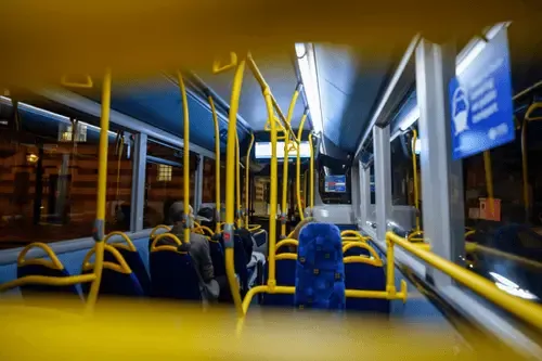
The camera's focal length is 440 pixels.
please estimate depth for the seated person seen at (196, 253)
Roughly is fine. 323 cm.
